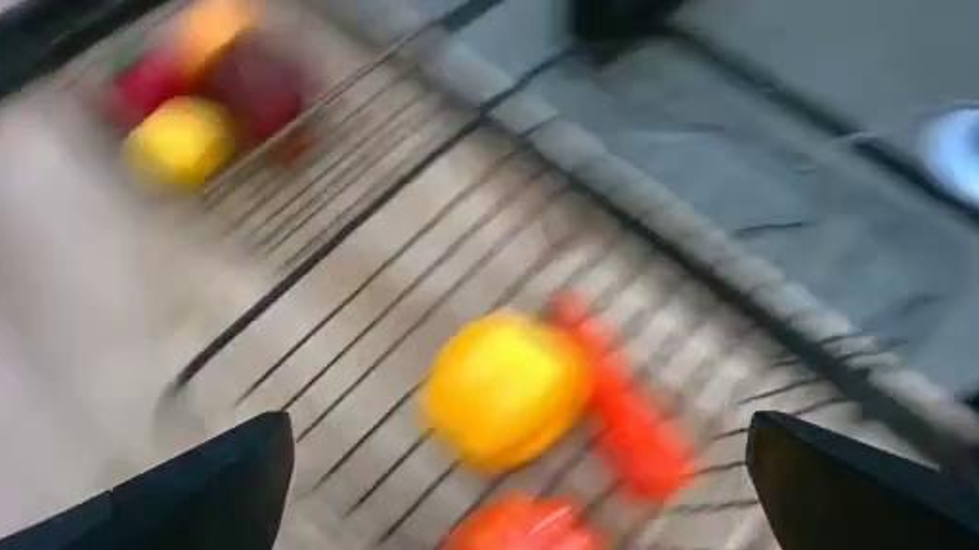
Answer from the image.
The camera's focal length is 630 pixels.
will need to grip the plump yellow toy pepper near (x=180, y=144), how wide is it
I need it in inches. 3.0in
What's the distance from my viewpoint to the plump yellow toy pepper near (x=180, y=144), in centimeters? 43.5cm
